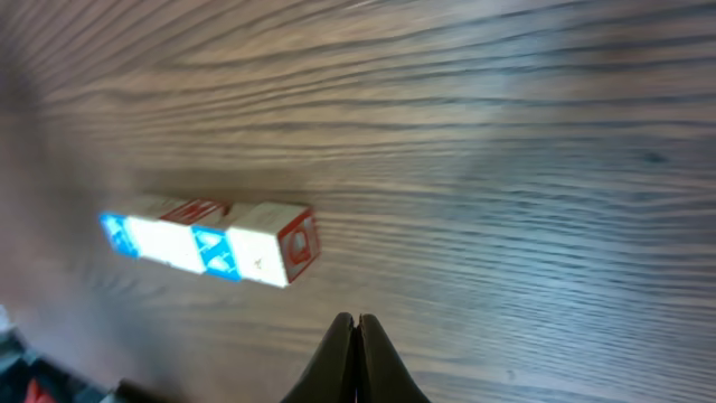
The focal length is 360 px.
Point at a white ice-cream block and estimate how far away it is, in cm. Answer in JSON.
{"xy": [237, 241], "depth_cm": 17.6}
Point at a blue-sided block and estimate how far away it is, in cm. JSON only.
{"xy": [209, 239], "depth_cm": 18.7}
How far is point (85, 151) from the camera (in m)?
0.270
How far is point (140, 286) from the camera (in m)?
0.329
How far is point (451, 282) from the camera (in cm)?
16.4
